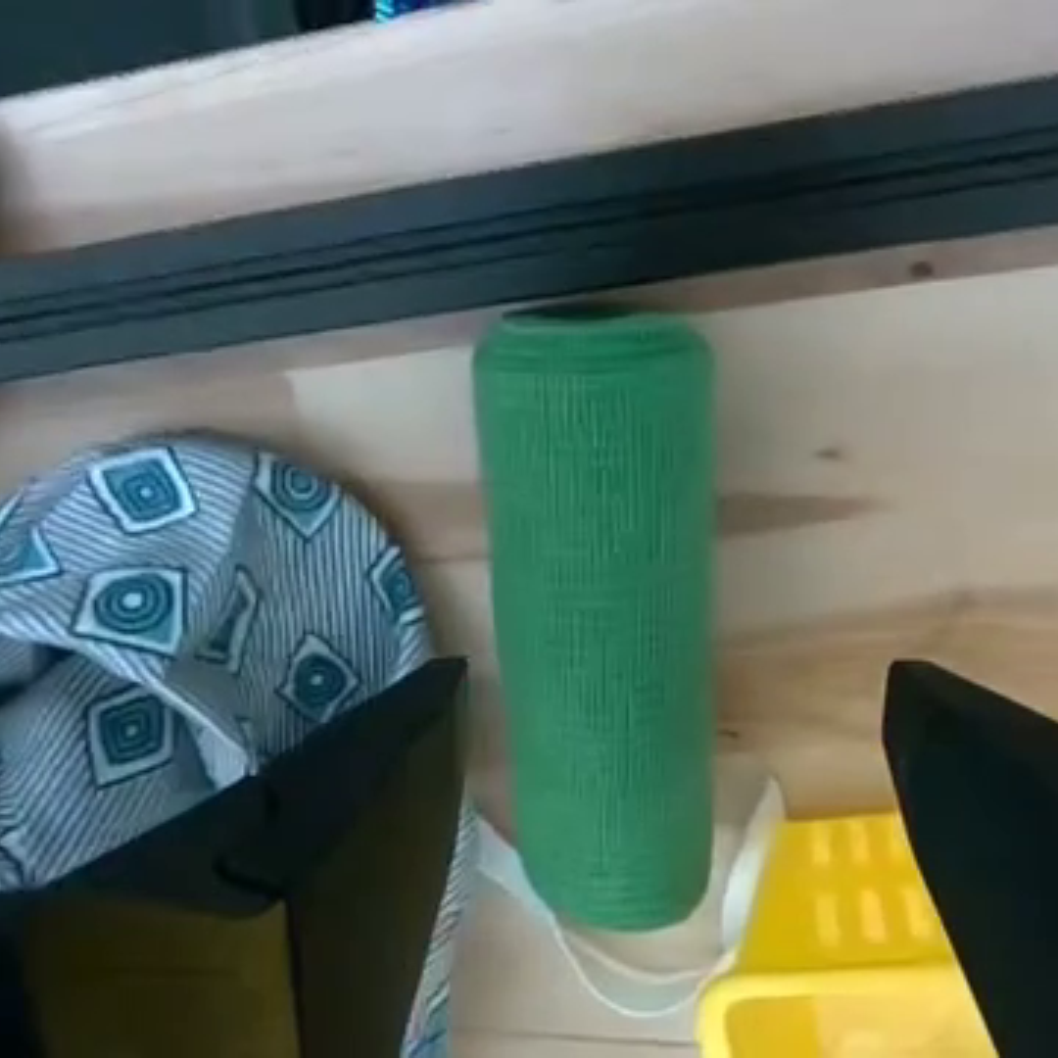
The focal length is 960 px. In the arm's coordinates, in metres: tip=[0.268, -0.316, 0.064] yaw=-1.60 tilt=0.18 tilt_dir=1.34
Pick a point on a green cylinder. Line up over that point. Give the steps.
Green cylinder: at (595, 618)
Spot straight below the gripper: (706, 558)
Error right in the image: about -0.017 m
Error up in the image: about -0.008 m
Image right, in the arm's axes = (cos(yaw), sin(yaw)) = (cos(-1.60), sin(-1.60)) = (-0.029, -1.000)
Image up, in the arm's axes = (-sin(yaw), cos(yaw)) = (1.000, -0.029)
Move = error right * image right + error up * image up = -0.017 * (-0.029, -1.000) + (-0.008) * (1.000, -0.029) = (-0.008, 0.017) m
Goal = tip + move = (0.268, -0.316) + (-0.008, 0.017) = (0.260, -0.299) m
Length of the move = sqrt((-0.008)^2 + 0.017^2) = 0.019 m
Lined up before the move (within 0.02 m)? 0.019 < 0.02, so yes
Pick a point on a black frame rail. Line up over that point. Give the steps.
Black frame rail: at (677, 207)
Spot straight below the gripper: (706, 558)
Error right in the image: about -0.008 m
Error up in the image: about 0.053 m
Image right, in the arm's axes = (cos(yaw), sin(yaw)) = (cos(-1.60), sin(-1.60)) = (-0.029, -1.000)
Image up, in the arm's axes = (-sin(yaw), cos(yaw)) = (1.000, -0.029)
Move = error right * image right + error up * image up = -0.008 * (-0.029, -1.000) + 0.053 * (1.000, -0.029) = (0.053, 0.006) m
Goal = tip + move = (0.268, -0.316) + (0.053, 0.006) = (0.321, -0.310) m
Length of the move = sqrt(0.053^2 + 0.006^2) = 0.053 m
Lined up before the move (within 0.02 m)? 0.053 >= 0.02, so no
